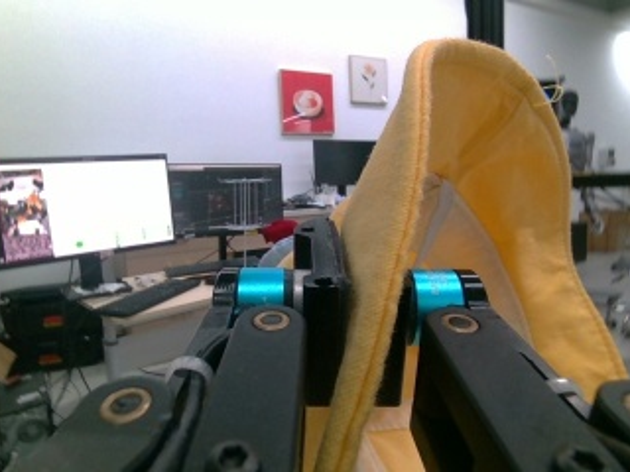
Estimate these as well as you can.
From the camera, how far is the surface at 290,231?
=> It's about 69.9 inches away.
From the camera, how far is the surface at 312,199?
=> It's about 129.3 inches away.
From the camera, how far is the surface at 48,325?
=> It's about 92.3 inches away.
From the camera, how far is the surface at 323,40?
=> It's about 143.4 inches away.
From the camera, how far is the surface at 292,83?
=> It's about 138.6 inches away.
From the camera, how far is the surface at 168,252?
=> It's about 94.5 inches away.
